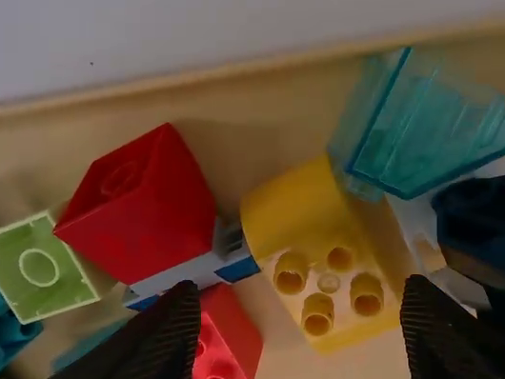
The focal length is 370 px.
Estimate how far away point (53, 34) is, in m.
0.12
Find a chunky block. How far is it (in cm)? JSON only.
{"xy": [144, 212], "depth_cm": 10.0}
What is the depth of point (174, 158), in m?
0.11
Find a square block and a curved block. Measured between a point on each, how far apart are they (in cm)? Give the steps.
Square block: at (39, 266), depth ≈ 11.8 cm
Curved block: at (292, 208), depth ≈ 10.9 cm
Offset across the image ≈ 8.4 cm
Depth offset = 11.8 - 10.9 = 0.9 cm
Straight-line distance = sqrt(offset across the image^2 + depth offset^2) = sqrt(8.4^2 + 0.9^2) = 8.4 cm
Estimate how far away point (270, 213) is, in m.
0.11
